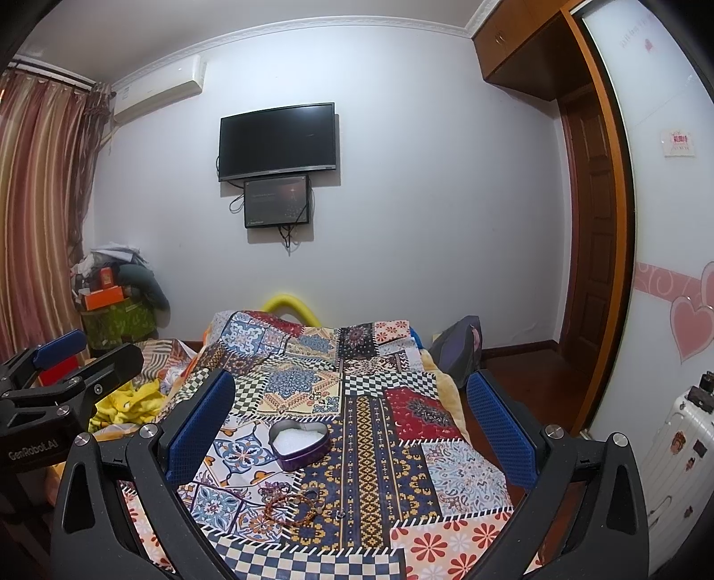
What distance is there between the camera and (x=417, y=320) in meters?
1.755

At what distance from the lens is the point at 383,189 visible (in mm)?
1558

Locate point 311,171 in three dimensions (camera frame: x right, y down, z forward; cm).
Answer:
(-20.9, -71.8, 147.8)

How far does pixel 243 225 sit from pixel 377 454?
61.58 inches

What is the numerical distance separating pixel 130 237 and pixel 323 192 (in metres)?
1.511

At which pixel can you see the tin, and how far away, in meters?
(300, 444), 0.387 meters

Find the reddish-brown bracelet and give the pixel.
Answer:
(290, 507)

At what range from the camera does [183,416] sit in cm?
7.4

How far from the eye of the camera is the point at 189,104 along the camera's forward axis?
1.379 m

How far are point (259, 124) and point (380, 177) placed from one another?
82.3 cm

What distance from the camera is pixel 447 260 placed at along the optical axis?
1.663 meters

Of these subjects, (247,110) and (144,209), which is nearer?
(247,110)

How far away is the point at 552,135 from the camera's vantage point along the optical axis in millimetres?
1425

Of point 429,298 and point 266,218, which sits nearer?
point 266,218

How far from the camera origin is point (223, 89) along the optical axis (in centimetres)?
136.5

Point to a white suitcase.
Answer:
(678, 451)

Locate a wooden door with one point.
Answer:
(589, 250)

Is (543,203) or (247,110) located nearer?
(247,110)

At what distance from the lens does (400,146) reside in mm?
1493

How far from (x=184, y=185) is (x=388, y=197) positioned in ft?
4.447

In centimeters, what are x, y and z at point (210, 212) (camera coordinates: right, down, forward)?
(-89.0, -53.4, 157.5)
